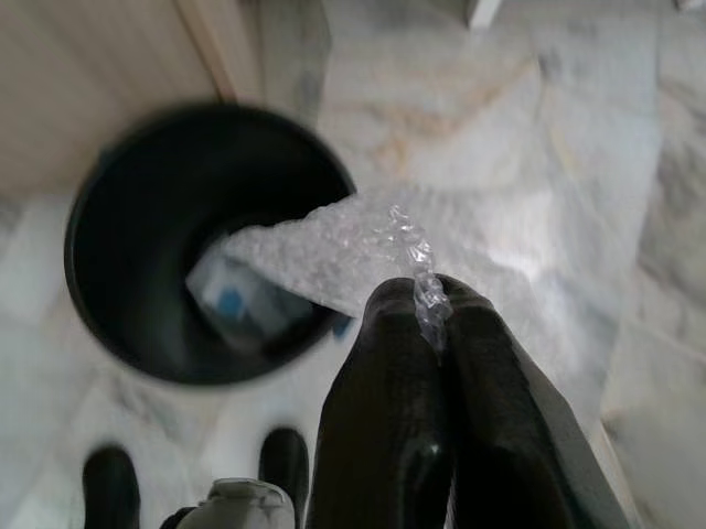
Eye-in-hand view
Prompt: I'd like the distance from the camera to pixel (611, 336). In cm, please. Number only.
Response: 74.3

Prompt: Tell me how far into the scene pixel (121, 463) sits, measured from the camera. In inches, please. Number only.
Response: 26.1

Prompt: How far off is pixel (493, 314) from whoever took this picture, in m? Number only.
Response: 0.075

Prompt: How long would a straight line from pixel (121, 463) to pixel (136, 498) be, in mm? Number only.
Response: 55

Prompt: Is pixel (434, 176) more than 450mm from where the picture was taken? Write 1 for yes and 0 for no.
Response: 1

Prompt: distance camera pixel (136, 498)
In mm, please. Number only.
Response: 655

